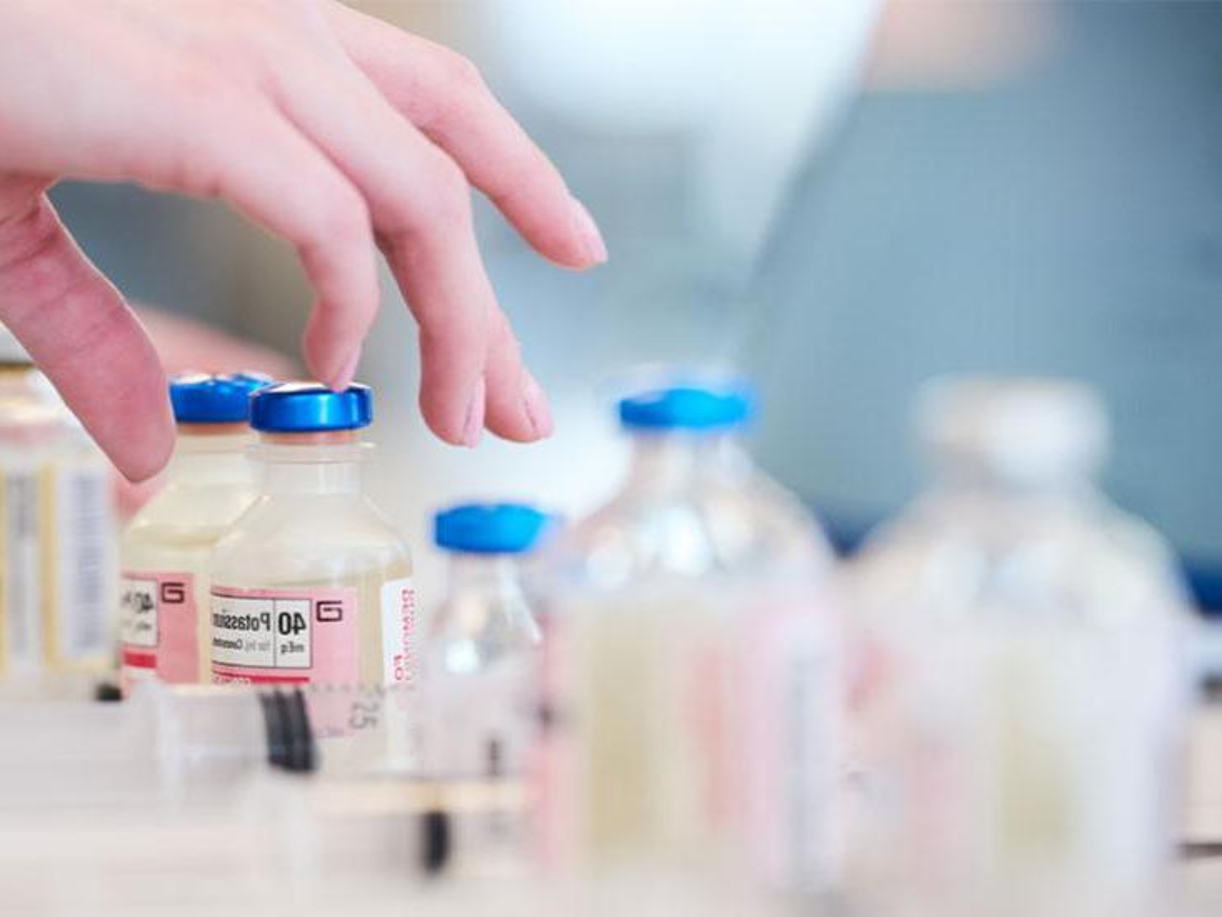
camera depth of the blurred bottle in background located at [699, 664] (centimeters)	39
the point at [961, 270] depth (centimeters)	82
the blue flip-top cap located at [310, 409] z distance from camera (centimeters)	49
range delta the point at [1152, 202] minus the point at [1102, 572] (centimeters)	34
3D dist the blurred bottle in background located at [699, 664] to the blue flip-top cap located at [310, 409] (centimeters)	12
depth reading for the point at [989, 741] (centimeters)	38
